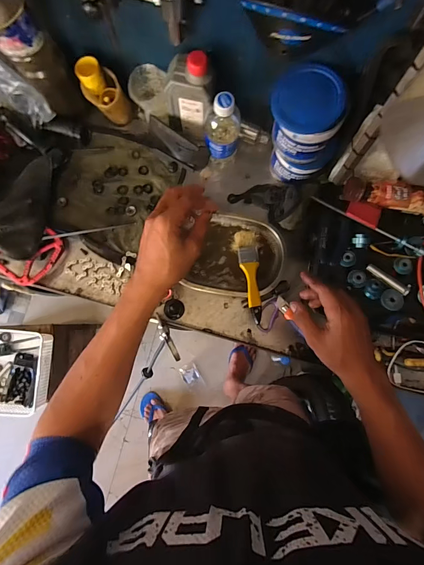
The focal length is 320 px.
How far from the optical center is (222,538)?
0.765 feet

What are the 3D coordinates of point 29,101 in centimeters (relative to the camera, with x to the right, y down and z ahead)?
(-33.8, -33.5, 58.9)

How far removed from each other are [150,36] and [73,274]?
0.424 metres

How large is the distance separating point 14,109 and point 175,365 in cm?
111.7

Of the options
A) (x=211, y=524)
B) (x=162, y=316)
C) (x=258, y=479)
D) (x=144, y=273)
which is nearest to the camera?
(x=211, y=524)

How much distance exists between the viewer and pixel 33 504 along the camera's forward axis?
0.271 m

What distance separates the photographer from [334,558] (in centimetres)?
33.6

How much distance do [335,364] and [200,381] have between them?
1.070m

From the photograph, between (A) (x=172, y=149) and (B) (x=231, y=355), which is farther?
(B) (x=231, y=355)

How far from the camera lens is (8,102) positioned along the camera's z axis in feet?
1.939

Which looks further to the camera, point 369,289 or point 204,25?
point 369,289

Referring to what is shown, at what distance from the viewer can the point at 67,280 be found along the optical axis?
0.611 metres

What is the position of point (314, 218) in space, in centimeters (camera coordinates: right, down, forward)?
(18.7, -11.7, 57.9)

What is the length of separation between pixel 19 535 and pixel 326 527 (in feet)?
0.775

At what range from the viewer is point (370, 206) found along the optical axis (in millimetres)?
560

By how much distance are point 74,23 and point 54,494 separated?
2.134 feet

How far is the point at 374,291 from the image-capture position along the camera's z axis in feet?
1.781

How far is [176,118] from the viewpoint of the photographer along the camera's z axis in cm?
60.0

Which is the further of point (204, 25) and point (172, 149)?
point (172, 149)

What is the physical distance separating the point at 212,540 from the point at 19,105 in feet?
2.398

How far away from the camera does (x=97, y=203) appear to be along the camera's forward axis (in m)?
0.628

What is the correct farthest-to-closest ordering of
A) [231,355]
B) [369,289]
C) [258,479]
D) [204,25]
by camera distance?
1. [231,355]
2. [369,289]
3. [204,25]
4. [258,479]

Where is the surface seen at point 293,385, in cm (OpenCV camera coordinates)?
(29.0, 36.6, 113.3)
